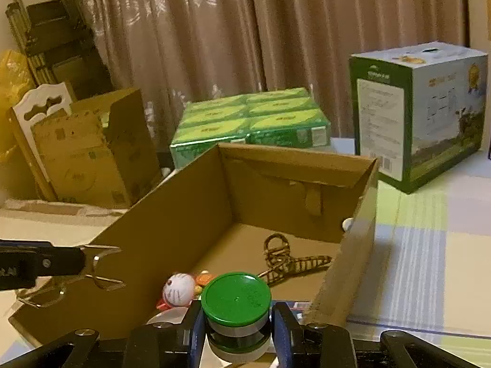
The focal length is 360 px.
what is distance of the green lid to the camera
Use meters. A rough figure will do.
0.13
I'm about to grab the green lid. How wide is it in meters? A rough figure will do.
0.03
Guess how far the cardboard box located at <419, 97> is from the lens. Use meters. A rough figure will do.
0.43
